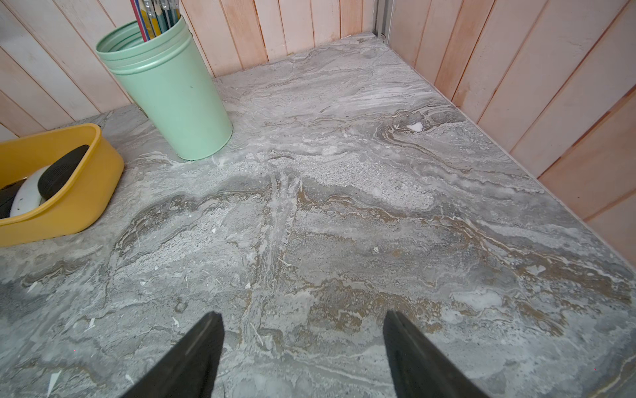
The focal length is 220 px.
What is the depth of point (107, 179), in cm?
34.0
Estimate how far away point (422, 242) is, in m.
0.242
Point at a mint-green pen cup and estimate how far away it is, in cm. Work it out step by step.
Position in the image: (160, 69)
Edges: (137, 104), (207, 70)
Size in the image = √((207 − 137)² + (104 − 70)²) = 78 px
Real size ≈ 10.2 cm
Depth = focal length × real size ÷ size in the image = 220 × 10.2 ÷ 78 = 28.8 cm
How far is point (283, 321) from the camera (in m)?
0.221
